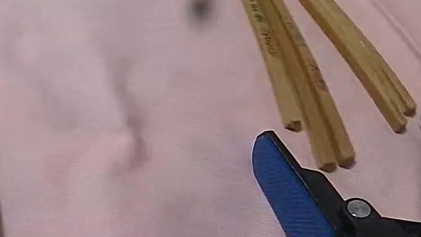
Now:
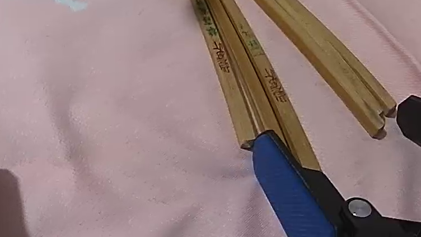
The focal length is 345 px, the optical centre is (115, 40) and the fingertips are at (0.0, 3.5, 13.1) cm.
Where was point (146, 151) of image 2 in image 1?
[204, 126]
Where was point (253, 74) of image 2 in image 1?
[297, 62]
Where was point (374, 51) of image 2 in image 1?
[399, 56]
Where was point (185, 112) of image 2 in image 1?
[236, 92]
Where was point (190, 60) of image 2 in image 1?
[239, 43]
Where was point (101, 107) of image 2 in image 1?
[156, 81]
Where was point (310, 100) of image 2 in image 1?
[345, 93]
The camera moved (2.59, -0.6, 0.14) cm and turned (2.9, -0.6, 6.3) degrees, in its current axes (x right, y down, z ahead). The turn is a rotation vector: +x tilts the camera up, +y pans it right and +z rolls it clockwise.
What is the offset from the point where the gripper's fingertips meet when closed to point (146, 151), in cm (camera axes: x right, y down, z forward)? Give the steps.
In image 1: (204, 126)
Lens distortion: small
With the camera's turn undone = (204, 126) rotated by (-2.9, 0.6, -6.3) degrees = (219, 134)
Parallax in x = 219 - 146 = 73 px
Pixels from centre = 219 - 115 = 104 px
Depth = (focal length * move right - pixels from centre * move ahead) / parallax = (345 * 2.59 - 104 * 0.14) / 73 = (893.55 - 14.56) / 73 = 878.99 / 73 = 12.0 cm
Right of the camera = (x - centre x) * depth / focal length = (146 - 115) * 12.0 / 345 = 1.1 cm
Down from the camera = (y - centre y) * depth / focal length = (151 - 40) * 12.0 / 345 = 3.9 cm
From the fingertips = (right, down, depth) - fingertips = (1.1, 3.9, 12.0) - (0.0, 3.5, 13.1) = (1.1, 0.4, -1.1) cm
If I closed now, would that point be between the fingertips? yes
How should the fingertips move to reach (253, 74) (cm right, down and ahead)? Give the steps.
In image 1: (297, 62)
Lens distortion: too large to triangulate
Estimated depth ~ 13.4 cm
Right of the camera ~ 5.7 cm
Down from the camera ~ 1.4 cm
From the fingertips = (right, down, depth) - fingertips = (5.7, 1.4, 13.4) - (0.0, 3.5, 13.1) = (5.7, -2.1, 0.3) cm
If I closed now, would that point be between the fingertips? no
